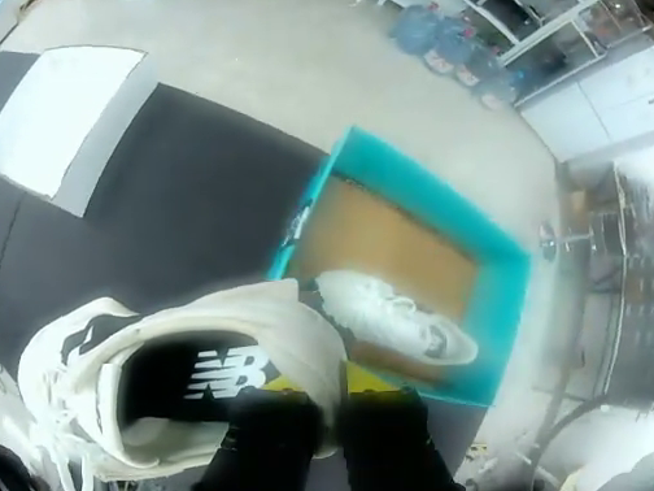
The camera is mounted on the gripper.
[INFO] sensor-to-shoebox at (513, 325) distance (mm): 387
[INFO] the point at (519, 62) distance from lens (mm): 1534
[INFO] the point at (181, 244) vs the point at (267, 147) closest: point at (181, 244)
[INFO] point-to-point distance the point at (267, 147)–the shoebox at (513, 325) (mm): 533
[INFO] farther target (the point at (256, 57), the point at (524, 138)): point at (524, 138)
[INFO] closer one (the point at (348, 134), the point at (262, 169)): point at (348, 134)
